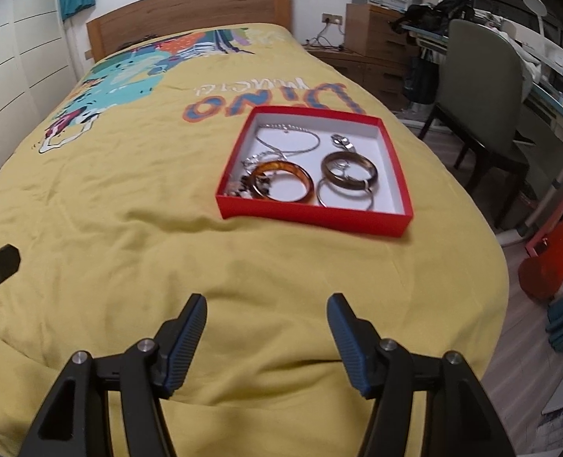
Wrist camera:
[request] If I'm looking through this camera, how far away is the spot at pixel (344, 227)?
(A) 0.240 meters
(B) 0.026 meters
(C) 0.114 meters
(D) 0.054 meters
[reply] A
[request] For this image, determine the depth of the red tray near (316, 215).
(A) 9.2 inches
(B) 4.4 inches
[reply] A
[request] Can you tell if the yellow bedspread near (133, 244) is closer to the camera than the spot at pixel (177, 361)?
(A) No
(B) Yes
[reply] A
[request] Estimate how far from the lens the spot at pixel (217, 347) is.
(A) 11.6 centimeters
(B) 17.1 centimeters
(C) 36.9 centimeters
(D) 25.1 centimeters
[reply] B
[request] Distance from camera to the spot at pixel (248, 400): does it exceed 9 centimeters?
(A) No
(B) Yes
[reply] B
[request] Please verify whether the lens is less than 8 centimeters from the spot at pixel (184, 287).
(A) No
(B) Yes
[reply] A
